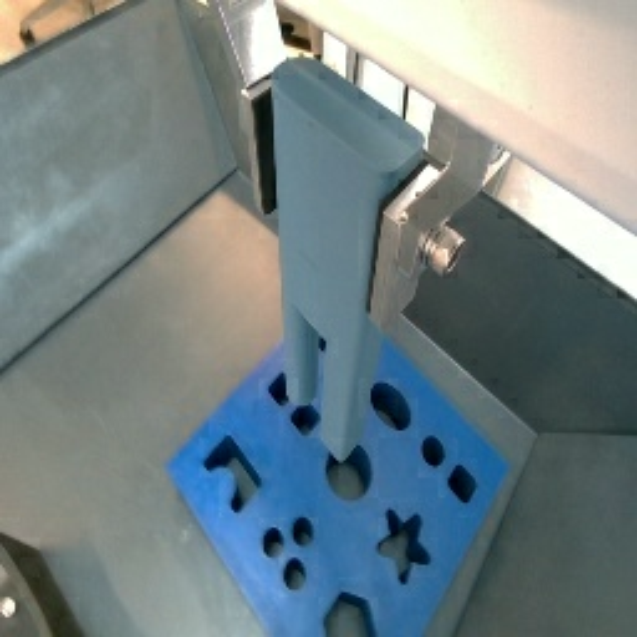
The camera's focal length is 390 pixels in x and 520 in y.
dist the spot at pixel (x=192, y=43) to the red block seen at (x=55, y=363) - not in this picture
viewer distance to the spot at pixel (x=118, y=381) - 18 inches
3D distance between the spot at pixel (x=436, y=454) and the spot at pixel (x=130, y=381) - 13 inches
